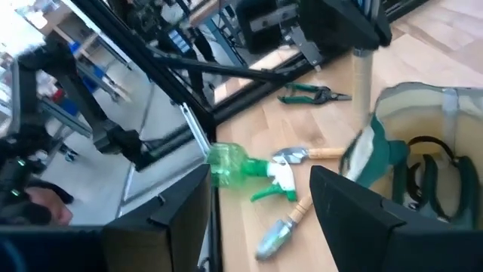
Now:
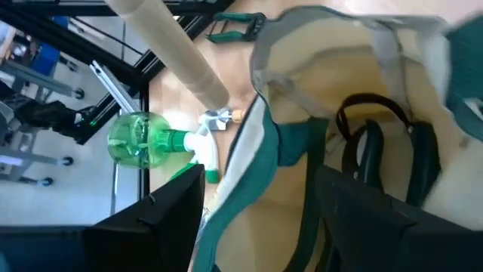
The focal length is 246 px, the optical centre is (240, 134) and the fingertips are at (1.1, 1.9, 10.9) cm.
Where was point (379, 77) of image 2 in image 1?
[439, 126]
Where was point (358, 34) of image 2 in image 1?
[436, 98]
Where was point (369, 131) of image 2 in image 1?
[426, 162]
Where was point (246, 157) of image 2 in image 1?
[362, 159]
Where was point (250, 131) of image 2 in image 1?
[362, 146]
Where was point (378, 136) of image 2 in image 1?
[433, 165]
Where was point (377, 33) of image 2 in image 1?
[448, 98]
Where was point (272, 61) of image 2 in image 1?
[378, 110]
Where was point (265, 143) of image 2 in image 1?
[375, 151]
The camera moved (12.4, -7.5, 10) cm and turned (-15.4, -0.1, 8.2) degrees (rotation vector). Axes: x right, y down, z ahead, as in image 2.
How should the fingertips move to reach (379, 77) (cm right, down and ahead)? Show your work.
Match in image 1: (439, 126)
Lens distortion: small
With the camera's turn undone = (439, 126) rotated by (15.4, 0.1, -8.2) degrees = (444, 27)
Parallax in x = 444 - 379 = 65 px
Pixels from centre = 444 - 240 = 204 px
Depth = (focal length × move right - pixels from centre × move ahead) / parallax = (246 × 12.4 - 204 × 10) / 65 = (3050.4 - 2040) / 65 = 1010.4 / 65 = 15.5 cm
Right of the camera = (x - centre x) × depth / focal length = (379 - 240) × 15.5 / 246 = 8.8 cm
Down from the camera = (y - centre y) × depth / focal length = (77 - 134) × 15.5 / 246 = -3.6 cm
Offset = (right, down, depth) - fingertips = (8.8, -3.6, 15.5) - (1.1, 1.9, 10.9) = (7.7, -5.5, 4.6) cm
Would closing now pinch that exact spot? no
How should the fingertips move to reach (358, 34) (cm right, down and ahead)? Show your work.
Match in image 1: (436, 98)
Lens distortion: small
With the camera's turn undone = (436, 98) rotated by (15.4, 0.1, -8.2) degrees = (443, -6)
Parallax in x = 443 - 358 = 85 px
Pixels from centre = 443 - 240 = 203 px
Depth = (focal length × move right - pixels from centre × move ahead) / parallax = (246 × 12.4 - 203 × 10) / 85 = (3050.4 - 2030) / 85 = 1020.4 / 85 = 12.0 cm
Right of the camera = (x - centre x) × depth / focal length = (358 - 240) × 12.0 / 246 = 5.8 cm
Down from the camera = (y - centre y) × depth / focal length = (34 - 134) × 12.0 / 246 = -4.9 cm
Offset = (right, down, depth) - fingertips = (5.8, -4.9, 12.0) - (1.1, 1.9, 10.9) = (4.7, -6.8, 1.1) cm
Would closing now pinch that exact spot? no
